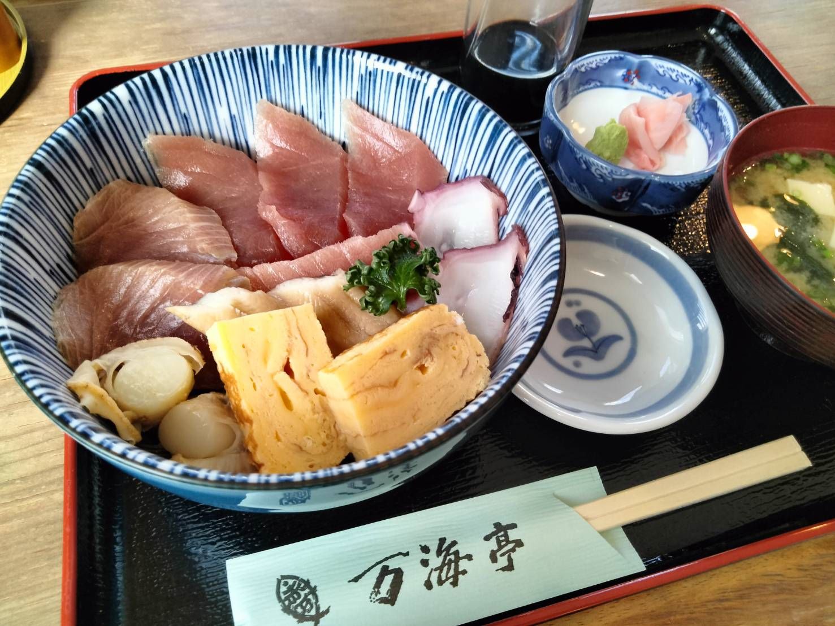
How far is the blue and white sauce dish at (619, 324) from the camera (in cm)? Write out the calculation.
Opposite edges: (645, 233), (588, 432)
Actual size ≈ 8.8 cm
Size in the image = √((645 − 588)² + (432 − 233)²) = 207 px
Focal length ≈ 690 px
Distance from the camera = focal length × actual size ÷ size in the image = 690 × 8.8 ÷ 207 = 29.3 cm
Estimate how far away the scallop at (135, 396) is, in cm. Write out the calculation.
Opposite edges: (94, 414), (181, 338)
Actual size ≈ 3.6 cm
Size in the image = √((181 − 94)² + (414 − 338)²) = 116 px
Distance from the camera = focal length × actual size ÷ size in the image = 690 × 3.6 ÷ 116 = 21.4 cm
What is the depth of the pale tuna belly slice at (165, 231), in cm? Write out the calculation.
Opposite edges: (73, 245), (230, 237)
Actual size ≈ 5.9 cm
Size in the image = √((230 − 73)² + (245 − 237)²) = 157 px
Distance from the camera = focal length × actual size ÷ size in the image = 690 × 5.9 ÷ 157 = 25.9 cm
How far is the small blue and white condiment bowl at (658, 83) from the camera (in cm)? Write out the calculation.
Opposite edges: (539, 131), (738, 131)
Actual size ≈ 9.5 cm
Size in the image = 738 − 539 = 199 px
Distance from the camera = focal length × actual size ÷ size in the image = 690 × 9.5 ÷ 199 = 32.9 cm
